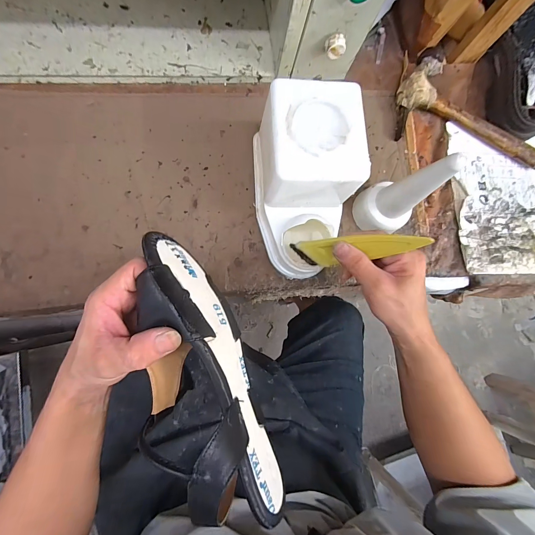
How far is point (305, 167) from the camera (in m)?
0.291
